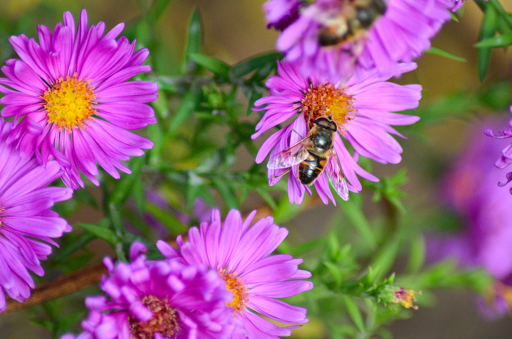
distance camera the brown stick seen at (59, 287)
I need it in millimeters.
Approx. 108 mm.
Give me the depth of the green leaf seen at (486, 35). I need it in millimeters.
Approx. 116 mm.
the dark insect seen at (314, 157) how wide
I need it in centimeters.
Approx. 1.3 cm.
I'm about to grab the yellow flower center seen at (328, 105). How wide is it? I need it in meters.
Approx. 0.011 m.
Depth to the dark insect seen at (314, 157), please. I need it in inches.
Approx. 4.2 in.
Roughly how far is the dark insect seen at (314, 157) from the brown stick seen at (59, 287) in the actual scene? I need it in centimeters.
Approx. 5.4 cm.
